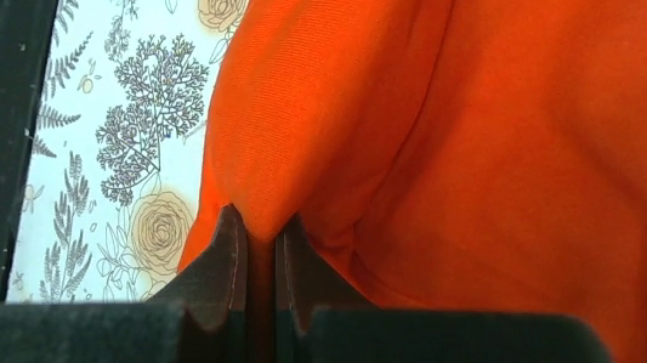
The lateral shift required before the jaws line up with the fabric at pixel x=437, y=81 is 5.2 cm to the right.
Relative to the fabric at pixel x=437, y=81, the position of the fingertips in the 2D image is lower.
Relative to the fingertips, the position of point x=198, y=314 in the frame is lower.
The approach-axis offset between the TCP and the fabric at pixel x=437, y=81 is 2.9 cm.
